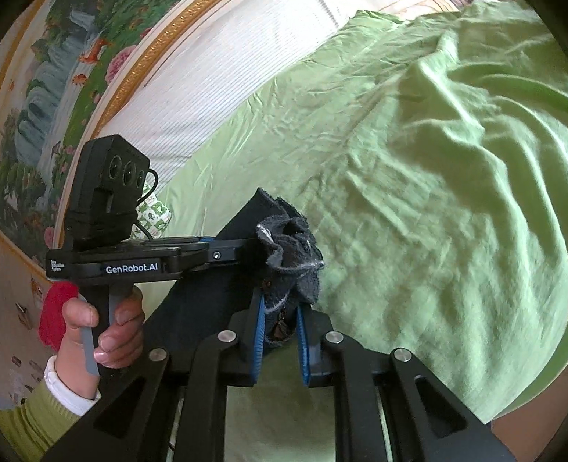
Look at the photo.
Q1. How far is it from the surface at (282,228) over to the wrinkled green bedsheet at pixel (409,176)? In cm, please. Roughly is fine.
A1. 9cm.

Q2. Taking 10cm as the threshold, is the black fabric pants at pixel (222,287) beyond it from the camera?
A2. Yes.

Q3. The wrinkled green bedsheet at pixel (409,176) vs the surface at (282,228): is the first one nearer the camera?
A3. Yes.

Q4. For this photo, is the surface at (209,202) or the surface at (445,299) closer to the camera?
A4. The surface at (445,299).

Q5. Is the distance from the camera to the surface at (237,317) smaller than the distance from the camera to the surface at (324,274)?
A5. Yes.

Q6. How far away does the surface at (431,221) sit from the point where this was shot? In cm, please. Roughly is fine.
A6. 10cm.

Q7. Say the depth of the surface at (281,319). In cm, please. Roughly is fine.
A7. 12cm.

